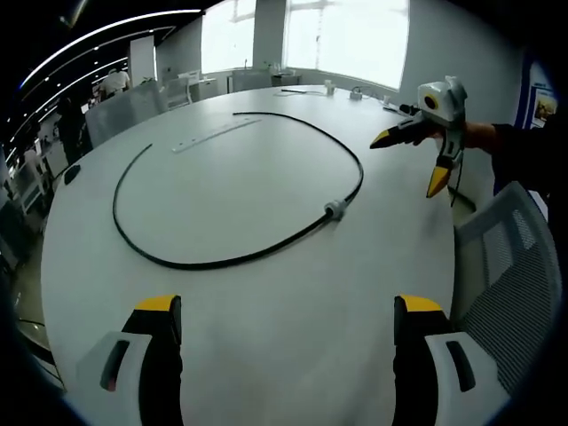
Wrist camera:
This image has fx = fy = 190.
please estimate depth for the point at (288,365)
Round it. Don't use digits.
Twelve centimetres

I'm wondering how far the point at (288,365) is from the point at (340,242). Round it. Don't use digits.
Fifteen centimetres

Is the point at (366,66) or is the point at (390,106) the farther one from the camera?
The point at (366,66)

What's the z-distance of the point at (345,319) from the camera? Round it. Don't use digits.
Fifteen centimetres

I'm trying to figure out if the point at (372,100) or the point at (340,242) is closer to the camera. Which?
The point at (340,242)

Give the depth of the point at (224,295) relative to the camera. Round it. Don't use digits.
Sixteen centimetres

